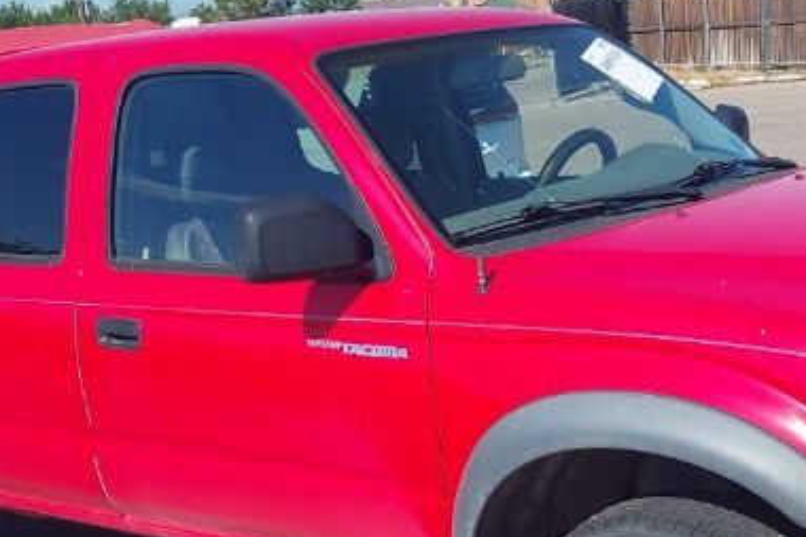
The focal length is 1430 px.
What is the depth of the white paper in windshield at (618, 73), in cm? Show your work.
Edges: (589, 44), (657, 93)
Real size ≈ 25.8 cm
Apparent size = √((657 − 589)² + (93 − 44)²) = 84 px
Distance = focal length × real size ÷ apparent size = 1430 × 25.8 ÷ 84 = 439.2 cm
